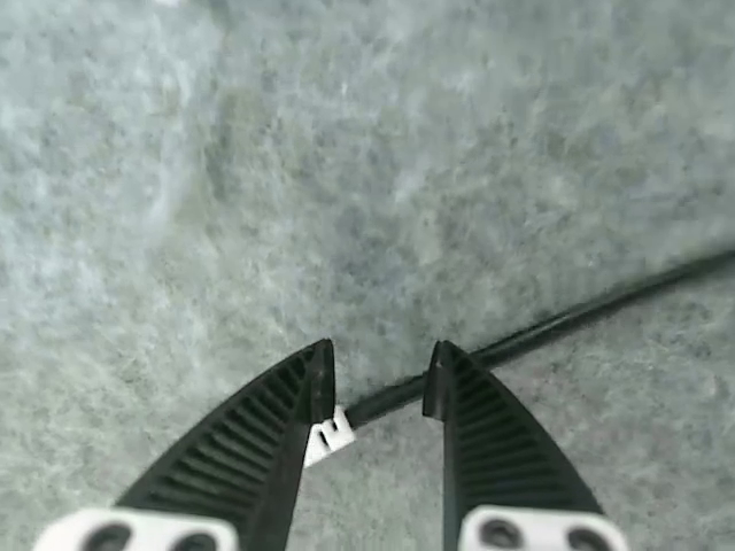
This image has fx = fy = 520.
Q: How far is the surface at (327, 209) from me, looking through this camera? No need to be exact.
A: ~12 centimetres
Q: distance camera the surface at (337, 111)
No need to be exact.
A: ~11 centimetres
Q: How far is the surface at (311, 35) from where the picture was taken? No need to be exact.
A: ~11 centimetres
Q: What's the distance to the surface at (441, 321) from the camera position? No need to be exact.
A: ~12 centimetres
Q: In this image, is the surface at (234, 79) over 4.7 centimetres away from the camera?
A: Yes
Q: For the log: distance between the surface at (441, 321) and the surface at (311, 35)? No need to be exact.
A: ~7 centimetres
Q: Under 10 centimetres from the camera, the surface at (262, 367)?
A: No
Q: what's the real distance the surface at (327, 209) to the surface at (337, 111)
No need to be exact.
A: ~2 centimetres
